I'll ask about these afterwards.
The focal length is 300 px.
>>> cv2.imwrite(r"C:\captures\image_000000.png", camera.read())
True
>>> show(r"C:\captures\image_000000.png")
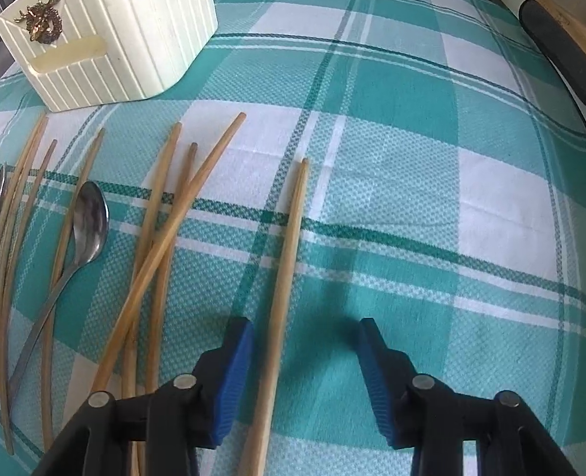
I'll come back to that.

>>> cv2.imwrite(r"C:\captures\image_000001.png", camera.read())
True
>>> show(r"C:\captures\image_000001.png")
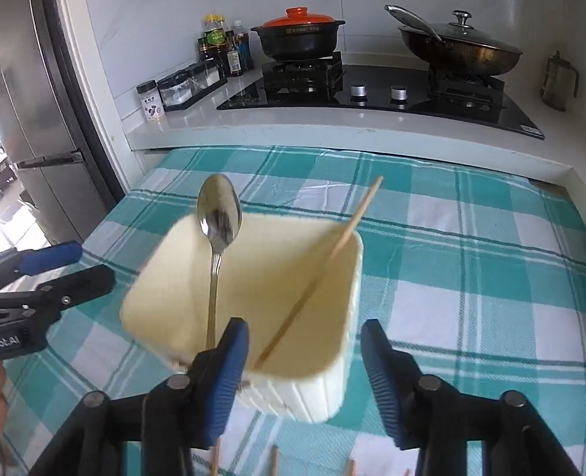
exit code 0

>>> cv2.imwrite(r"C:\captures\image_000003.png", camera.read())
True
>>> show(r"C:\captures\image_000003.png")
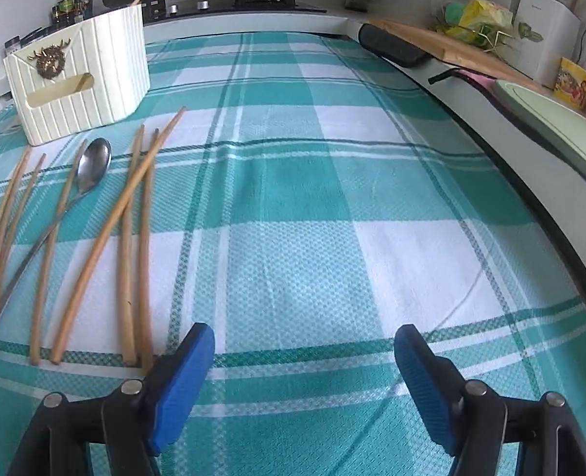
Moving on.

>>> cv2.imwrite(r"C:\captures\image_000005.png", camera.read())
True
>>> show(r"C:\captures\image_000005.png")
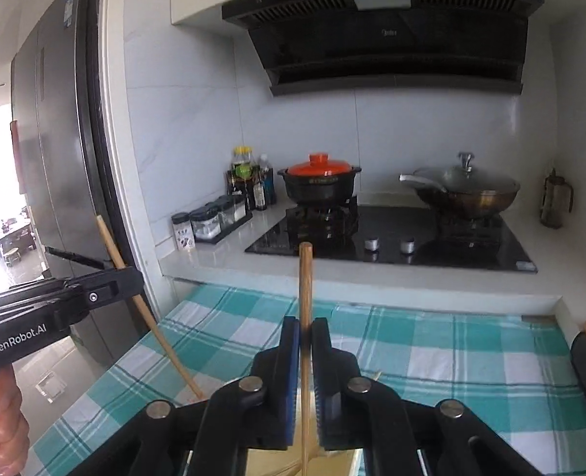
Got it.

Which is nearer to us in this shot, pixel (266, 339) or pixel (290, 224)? pixel (266, 339)
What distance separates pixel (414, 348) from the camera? 0.48 meters
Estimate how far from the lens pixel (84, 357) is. 1.56 meters
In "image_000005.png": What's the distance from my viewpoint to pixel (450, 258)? 0.64 meters
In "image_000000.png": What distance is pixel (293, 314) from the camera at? 0.13 meters
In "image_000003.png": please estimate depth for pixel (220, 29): 0.56 meters
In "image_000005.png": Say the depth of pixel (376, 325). 0.55 meters
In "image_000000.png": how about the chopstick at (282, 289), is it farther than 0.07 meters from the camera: yep
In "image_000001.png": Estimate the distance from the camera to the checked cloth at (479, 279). 0.31 meters
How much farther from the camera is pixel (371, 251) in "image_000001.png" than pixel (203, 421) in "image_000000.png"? 0.30 meters
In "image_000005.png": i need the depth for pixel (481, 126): 0.84 meters
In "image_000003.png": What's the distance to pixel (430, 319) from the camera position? 0.14 meters
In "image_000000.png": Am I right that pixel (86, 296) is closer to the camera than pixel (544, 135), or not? yep
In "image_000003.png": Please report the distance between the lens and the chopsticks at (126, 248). 0.15 meters
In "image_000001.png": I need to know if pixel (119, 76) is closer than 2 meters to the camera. yep
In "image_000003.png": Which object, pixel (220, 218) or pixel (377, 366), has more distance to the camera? pixel (220, 218)
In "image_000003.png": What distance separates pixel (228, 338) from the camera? 0.13 meters
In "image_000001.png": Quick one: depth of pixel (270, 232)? 0.25 meters
